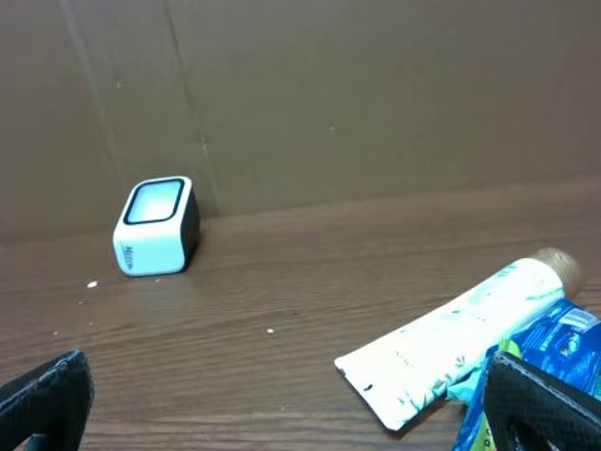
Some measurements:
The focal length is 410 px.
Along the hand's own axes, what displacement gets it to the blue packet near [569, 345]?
Right 17.5cm, down 10.0cm, forward 12.5cm
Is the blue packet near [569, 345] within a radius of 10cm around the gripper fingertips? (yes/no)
No
